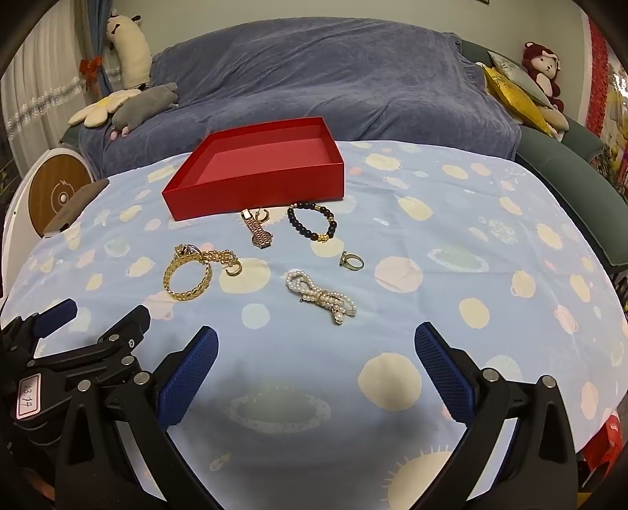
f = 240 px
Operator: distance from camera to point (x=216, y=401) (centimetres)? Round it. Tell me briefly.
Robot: Approximately 14 cm.
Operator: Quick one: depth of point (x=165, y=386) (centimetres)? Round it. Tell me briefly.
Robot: Looks like 6 cm.
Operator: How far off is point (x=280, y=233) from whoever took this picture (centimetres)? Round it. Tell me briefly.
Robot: Roughly 27 cm from the viewpoint.
